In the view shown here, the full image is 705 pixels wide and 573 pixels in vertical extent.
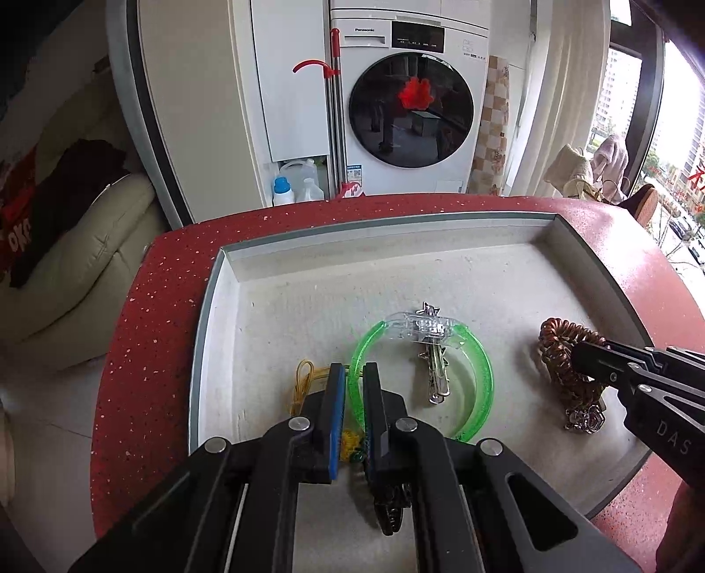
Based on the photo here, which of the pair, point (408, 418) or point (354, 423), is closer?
point (408, 418)

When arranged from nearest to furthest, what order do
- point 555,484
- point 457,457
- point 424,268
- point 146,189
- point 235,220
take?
point 457,457 → point 555,484 → point 424,268 → point 235,220 → point 146,189

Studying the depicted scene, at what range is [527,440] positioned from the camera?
11.3cm

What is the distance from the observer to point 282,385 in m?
0.14

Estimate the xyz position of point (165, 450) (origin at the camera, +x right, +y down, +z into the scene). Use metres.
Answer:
(-0.115, 0.090, 0.117)

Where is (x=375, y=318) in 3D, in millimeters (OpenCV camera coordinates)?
(12, 10, 169)

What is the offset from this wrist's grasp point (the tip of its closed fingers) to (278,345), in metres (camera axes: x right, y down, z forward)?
(-0.046, -0.008, 0.028)

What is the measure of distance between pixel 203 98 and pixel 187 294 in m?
0.63

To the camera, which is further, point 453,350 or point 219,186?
point 219,186

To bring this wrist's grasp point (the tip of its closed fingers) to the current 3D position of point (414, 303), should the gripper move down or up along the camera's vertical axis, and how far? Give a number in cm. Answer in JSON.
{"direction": "up", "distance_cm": 3.4}

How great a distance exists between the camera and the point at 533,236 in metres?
0.21

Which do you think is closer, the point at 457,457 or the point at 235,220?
the point at 457,457

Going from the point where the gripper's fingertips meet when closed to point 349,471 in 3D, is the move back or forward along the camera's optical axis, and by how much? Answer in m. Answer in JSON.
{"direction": "back", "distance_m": 0.018}

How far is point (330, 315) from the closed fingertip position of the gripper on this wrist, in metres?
0.05

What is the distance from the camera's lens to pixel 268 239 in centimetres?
17.3

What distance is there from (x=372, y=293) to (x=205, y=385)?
117 millimetres

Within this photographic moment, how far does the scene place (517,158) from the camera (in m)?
1.03

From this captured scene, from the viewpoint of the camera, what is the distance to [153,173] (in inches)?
23.36

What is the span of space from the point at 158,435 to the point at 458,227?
0.26 metres

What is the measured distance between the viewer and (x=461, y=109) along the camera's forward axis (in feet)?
2.67

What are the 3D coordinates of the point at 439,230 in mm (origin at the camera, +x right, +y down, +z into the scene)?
(62, -53, 190)

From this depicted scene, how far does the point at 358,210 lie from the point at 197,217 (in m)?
0.74

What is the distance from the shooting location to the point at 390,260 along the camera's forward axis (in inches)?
7.84

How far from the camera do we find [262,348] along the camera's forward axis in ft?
0.52

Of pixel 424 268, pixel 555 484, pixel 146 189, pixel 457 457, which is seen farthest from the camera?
pixel 146 189

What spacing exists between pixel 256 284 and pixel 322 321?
0.06m

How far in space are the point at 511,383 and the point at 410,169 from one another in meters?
1.07
